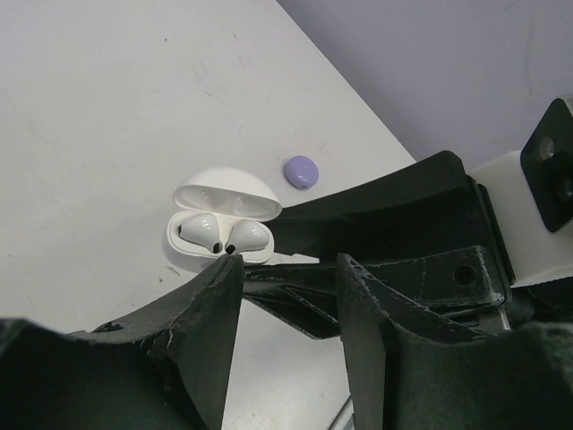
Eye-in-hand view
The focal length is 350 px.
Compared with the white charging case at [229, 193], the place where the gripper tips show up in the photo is lower.
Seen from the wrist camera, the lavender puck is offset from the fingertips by 1.6 cm right.
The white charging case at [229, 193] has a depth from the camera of 14.6 cm.
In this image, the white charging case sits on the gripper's left.
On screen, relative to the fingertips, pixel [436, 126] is higher.
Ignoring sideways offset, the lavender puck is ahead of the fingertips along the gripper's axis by 28.3 cm.
